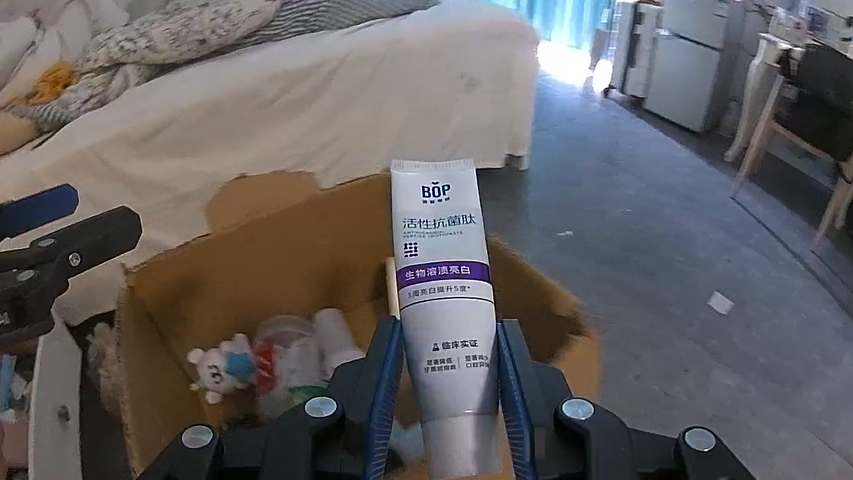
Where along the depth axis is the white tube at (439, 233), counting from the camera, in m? 0.122 m.
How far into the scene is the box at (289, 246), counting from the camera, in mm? 351 mm.
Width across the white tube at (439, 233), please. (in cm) 2.6 cm.
